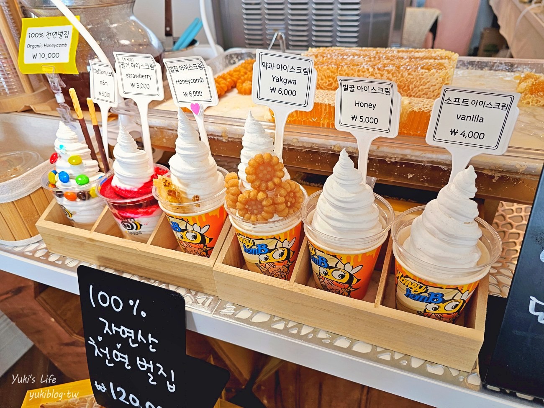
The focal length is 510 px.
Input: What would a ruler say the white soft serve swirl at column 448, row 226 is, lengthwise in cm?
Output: I'd say 10.1 cm.
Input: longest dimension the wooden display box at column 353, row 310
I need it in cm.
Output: Around 29.6 cm long.
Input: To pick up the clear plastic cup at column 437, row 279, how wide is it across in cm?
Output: Somewhere near 10.4 cm.
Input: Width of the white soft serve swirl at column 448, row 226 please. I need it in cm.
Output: About 6.2 cm.
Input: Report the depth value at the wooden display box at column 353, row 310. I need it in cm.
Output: Maybe 53.4 cm.
